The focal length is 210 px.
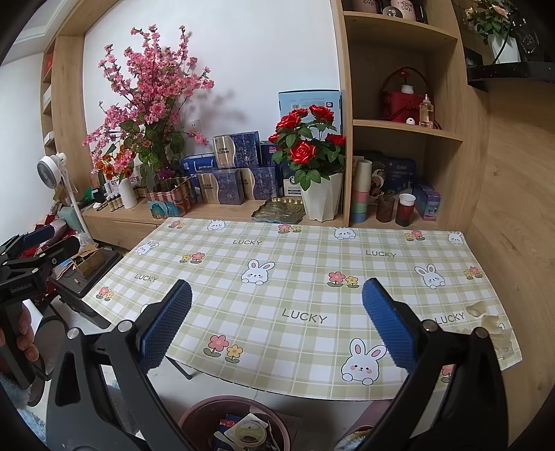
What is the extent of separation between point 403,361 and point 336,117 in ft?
3.089

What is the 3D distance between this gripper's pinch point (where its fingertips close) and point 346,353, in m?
0.312

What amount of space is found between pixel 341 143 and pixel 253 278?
1.671 ft

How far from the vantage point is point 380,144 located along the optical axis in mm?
872

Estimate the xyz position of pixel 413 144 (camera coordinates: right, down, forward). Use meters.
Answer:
(0.646, -0.368, 0.819)

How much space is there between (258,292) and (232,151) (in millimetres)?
676

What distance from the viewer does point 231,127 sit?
3.439ft

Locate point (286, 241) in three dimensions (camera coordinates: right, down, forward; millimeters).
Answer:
(26, 60, 664)

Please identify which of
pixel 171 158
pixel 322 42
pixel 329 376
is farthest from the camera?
pixel 171 158

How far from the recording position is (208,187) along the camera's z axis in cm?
101.5

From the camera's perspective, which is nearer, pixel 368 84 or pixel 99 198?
pixel 368 84

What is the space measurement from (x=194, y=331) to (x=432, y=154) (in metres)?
1.074

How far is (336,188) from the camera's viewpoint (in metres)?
0.739

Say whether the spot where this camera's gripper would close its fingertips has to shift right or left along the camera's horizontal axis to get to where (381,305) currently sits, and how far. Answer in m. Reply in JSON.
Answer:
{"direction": "right", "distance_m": 0.049}

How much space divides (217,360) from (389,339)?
0.367 metres

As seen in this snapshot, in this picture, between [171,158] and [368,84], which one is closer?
[368,84]

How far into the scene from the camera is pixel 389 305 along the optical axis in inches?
3.27

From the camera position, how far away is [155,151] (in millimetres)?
1026

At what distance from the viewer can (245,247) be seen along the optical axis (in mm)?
656

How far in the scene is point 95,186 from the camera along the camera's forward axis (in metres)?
1.334

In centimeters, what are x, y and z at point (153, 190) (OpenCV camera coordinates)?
(-64.3, -16.4, 96.2)

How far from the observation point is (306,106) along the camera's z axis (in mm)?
834

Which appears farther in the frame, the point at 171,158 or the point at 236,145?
the point at 171,158

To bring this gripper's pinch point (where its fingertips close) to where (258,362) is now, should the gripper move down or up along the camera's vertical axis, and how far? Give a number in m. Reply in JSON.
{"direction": "down", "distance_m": 0.219}

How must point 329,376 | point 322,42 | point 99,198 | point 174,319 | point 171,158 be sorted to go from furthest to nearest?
point 99,198 → point 171,158 → point 322,42 → point 329,376 → point 174,319

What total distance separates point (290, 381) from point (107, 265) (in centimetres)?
119.7

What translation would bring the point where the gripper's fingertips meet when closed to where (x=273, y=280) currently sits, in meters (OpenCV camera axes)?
(-0.012, 0.109, 0.391)
